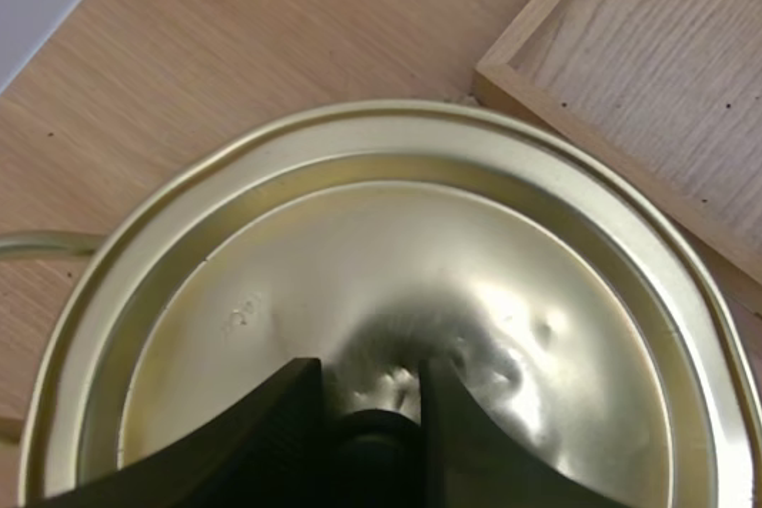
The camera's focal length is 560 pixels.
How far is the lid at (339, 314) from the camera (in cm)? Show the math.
Real size ≈ 15.5 cm
Edges: (79, 283), (746, 365)
Apparent size = √((746 − 79)² + (365 − 283)²) = 672 px
Distance from the camera = focal length × real size ÷ apparent size = 560 × 15.5 ÷ 672 = 12.9 cm
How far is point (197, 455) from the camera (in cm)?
7.9
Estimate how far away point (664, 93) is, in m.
0.197
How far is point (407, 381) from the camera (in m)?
0.129
